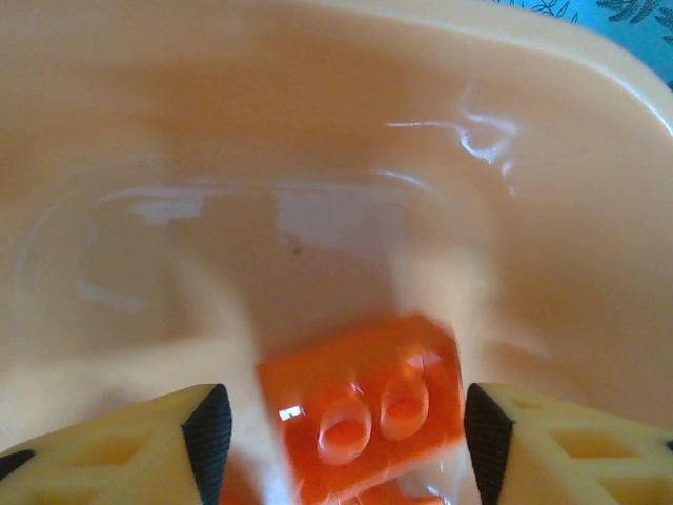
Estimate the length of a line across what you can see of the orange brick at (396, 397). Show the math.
True size: about 4.6 cm
Edge pixels: (283, 438), (458, 376)
Size in the image = sqrt((458 - 283)^2 + (438 - 376)^2) = 186 px
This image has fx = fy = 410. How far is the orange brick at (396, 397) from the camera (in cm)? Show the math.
Distance = focal length * true size / size in the image = 410 * 4.6 / 186 = 10.1 cm
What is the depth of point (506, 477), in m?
0.073
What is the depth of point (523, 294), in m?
0.119
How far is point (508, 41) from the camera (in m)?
0.060
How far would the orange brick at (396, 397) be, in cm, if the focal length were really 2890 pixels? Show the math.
Distance = focal length * true size / size in the image = 2890 * 4.6 / 186 = 71.5 cm
